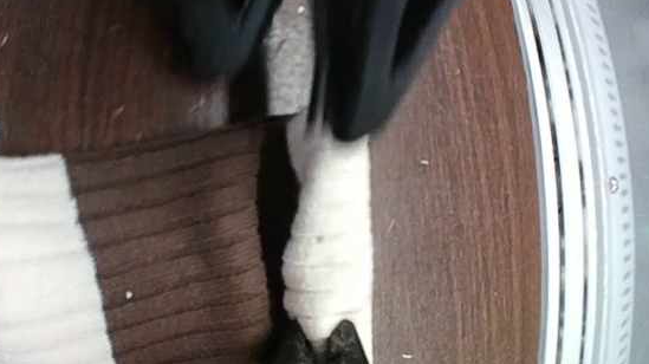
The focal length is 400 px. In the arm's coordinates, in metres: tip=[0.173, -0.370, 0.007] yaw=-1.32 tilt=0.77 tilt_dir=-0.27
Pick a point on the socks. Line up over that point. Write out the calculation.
Socks: at (181, 240)
Spot straight below the gripper: (308, 334)
Offset right in the picture ~ -0.035 m
Offset up in the picture ~ 0.025 m
Picture right, in the arm's axes = (cos(yaw), sin(yaw)) = (cos(-1.32), sin(-1.32)) = (0.248, -0.969)
Picture up, in the arm's axes = (-sin(yaw), cos(yaw)) = (0.969, 0.248)
Move = offset right * picture right + offset up * picture up = -0.035 * (0.248, -0.969) + 0.025 * (0.969, 0.248) = (0.016, 0.040) m
New position = tip + move = (0.173, -0.370) + (0.016, 0.040) = (0.189, -0.330) m
Length of the move = sqrt(0.016**2 + 0.040**2) = 0.043 m
Already lined up (within 0.02 m)? 0.043 >= 0.02, so no
